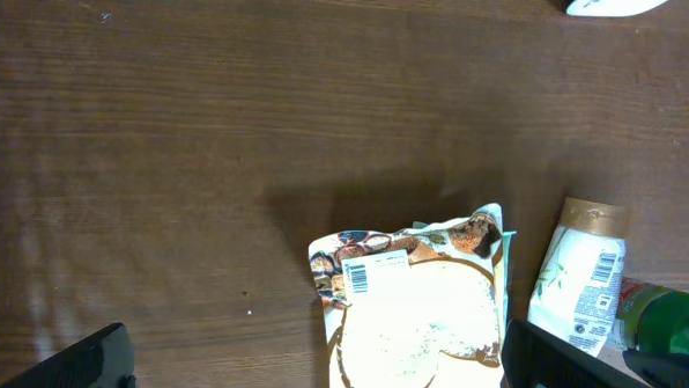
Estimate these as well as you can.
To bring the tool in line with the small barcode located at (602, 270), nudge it right.
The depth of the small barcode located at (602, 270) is 311 millimetres.
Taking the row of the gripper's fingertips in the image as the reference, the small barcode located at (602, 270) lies above it.
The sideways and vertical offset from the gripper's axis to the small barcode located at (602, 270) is 238 millimetres to the right and 109 millimetres down.
